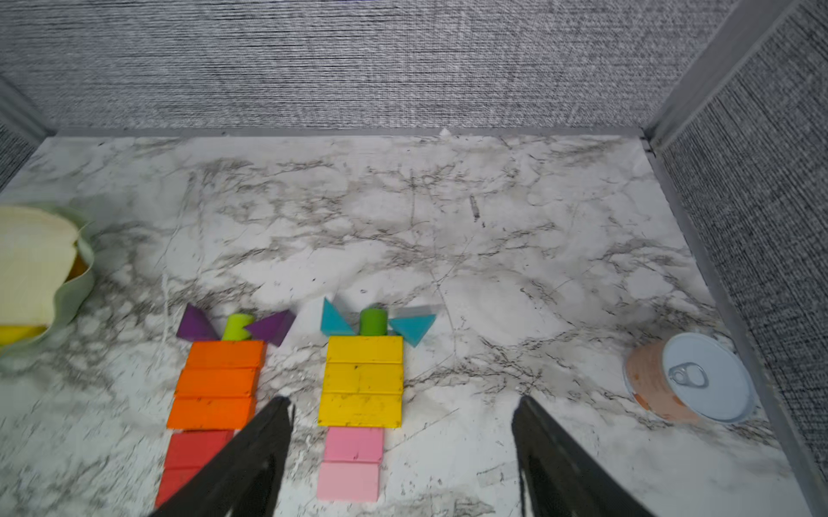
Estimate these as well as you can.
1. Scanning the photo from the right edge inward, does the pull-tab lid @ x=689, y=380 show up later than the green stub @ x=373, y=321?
no
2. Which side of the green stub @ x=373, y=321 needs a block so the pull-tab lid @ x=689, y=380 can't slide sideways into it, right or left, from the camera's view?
right
